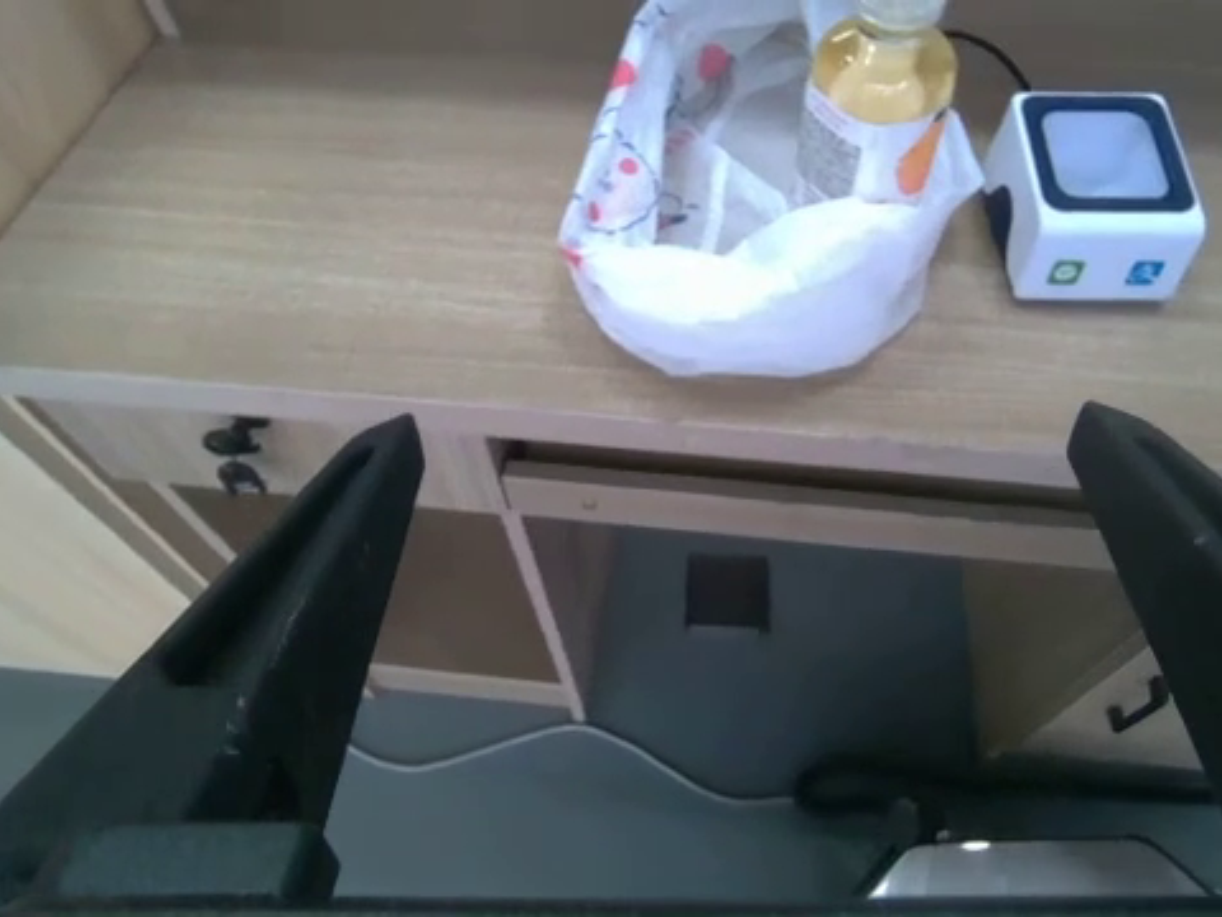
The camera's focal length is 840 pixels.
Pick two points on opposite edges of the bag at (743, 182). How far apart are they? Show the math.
True size ≈ 20.2 cm
Endpoints: (596, 129), (933, 252)
Size in pixels = √((933 − 596)² + (252 − 129)²) = 359 px
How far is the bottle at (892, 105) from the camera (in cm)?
39.6
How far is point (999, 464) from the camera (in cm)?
44.7
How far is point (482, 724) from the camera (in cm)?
107.4
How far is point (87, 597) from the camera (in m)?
0.801
